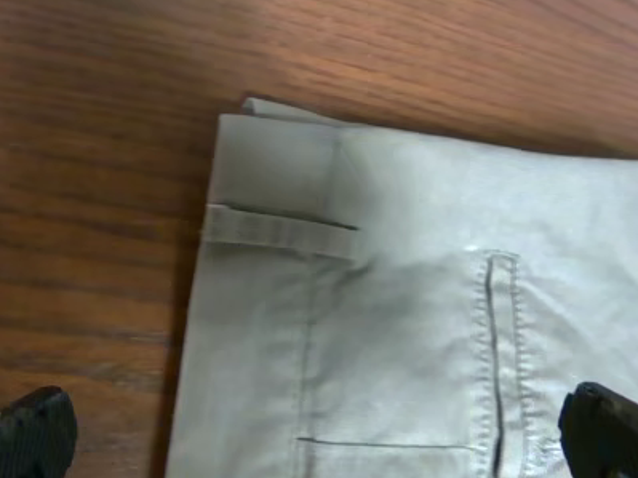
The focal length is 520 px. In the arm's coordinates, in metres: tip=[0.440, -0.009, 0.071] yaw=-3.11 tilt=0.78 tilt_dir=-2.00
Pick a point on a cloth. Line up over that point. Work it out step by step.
Cloth: pixel (442, 275)
Spot straight below the gripper: (222, 386)
Offset right in the image: about 0.077 m
Offset up in the image: about 0.039 m
Image right, in the arm's axes = (cos(yaw), sin(yaw)) = (cos(-3.11), sin(-3.11)) = (-1.000, -0.032)
Image up, in the arm's axes = (-sin(yaw), cos(yaw)) = (0.032, -1.000)
Move = offset right * image right + offset up * image up = 0.077 * (-1.000, -0.032) + 0.039 * (0.032, -1.000) = (-0.076, -0.041) m
New position = tip + move = (0.440, -0.009) + (-0.076, -0.041) = (0.364, -0.050) m
Distance to move = sqrt((-0.076)^2 + (-0.041)^2) = 0.086 m
Lined up to begin with (within 0.02 m)? 0.086 >= 0.02, so no
